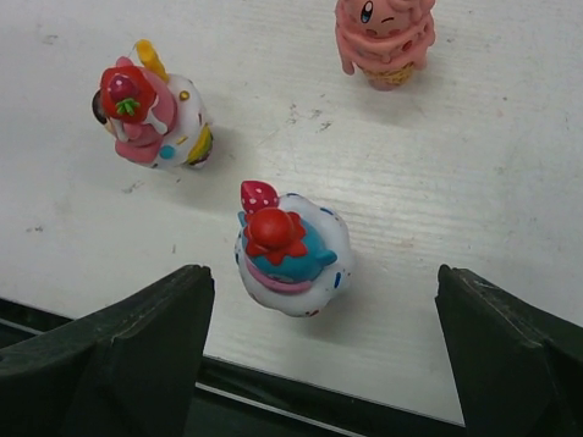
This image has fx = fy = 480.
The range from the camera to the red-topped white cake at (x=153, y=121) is 0.174 meters.
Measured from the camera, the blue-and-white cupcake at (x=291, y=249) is 0.144 meters away.
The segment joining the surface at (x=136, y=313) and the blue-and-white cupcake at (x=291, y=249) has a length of 0.053 meters.
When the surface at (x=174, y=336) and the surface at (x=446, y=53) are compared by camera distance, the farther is the surface at (x=446, y=53).
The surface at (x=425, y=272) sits 0.201 meters from the camera.
